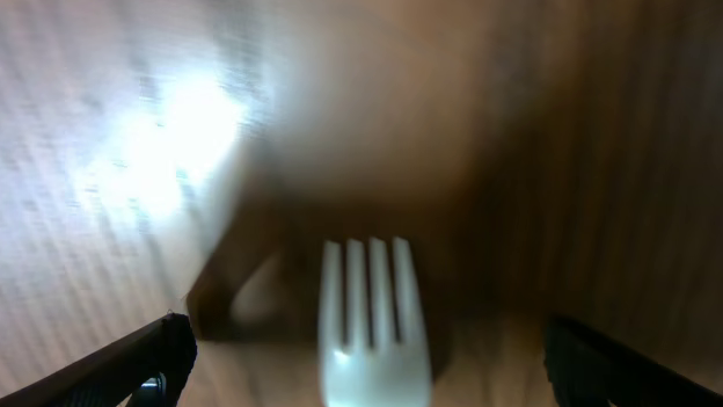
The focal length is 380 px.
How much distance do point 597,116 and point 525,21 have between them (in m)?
0.024

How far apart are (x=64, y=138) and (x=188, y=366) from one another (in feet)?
0.208

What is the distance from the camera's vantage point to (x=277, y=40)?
71 millimetres

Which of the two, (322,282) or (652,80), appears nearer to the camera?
(652,80)

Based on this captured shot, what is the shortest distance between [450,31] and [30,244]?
10.7 cm

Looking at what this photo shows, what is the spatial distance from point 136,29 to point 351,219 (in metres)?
0.056

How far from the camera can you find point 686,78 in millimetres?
71

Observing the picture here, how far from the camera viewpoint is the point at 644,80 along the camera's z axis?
0.235ft

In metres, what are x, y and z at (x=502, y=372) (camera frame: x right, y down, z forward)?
(0.039, 0.046, 0.103)

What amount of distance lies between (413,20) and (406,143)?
0.076 ft

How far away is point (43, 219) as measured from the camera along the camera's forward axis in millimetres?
88

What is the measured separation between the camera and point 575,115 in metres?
0.075

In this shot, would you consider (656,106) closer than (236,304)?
Yes

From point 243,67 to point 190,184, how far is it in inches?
1.13

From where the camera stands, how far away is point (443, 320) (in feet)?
0.315

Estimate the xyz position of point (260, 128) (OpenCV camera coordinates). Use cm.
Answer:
(-2.1, -1.6, 7.8)

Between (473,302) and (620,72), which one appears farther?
(473,302)

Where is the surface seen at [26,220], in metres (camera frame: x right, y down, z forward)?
(-0.079, 0.004, 0.088)

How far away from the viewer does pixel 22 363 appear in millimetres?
106

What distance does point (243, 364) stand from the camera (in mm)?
104

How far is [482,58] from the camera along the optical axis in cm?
7.1
